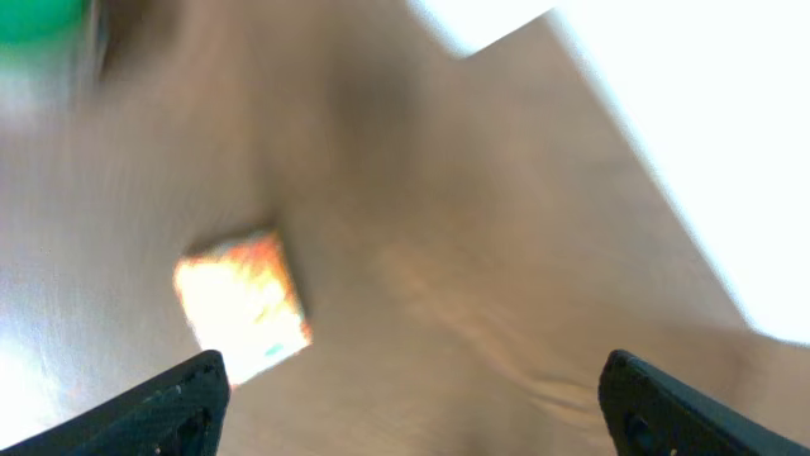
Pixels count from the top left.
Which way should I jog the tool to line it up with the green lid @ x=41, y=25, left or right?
left
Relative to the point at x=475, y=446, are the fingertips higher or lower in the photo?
higher
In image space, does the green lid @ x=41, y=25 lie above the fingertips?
yes
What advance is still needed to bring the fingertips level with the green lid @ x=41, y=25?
3.9 in
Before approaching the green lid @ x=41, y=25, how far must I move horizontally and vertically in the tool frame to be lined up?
left 5.4 in, up 2.9 in
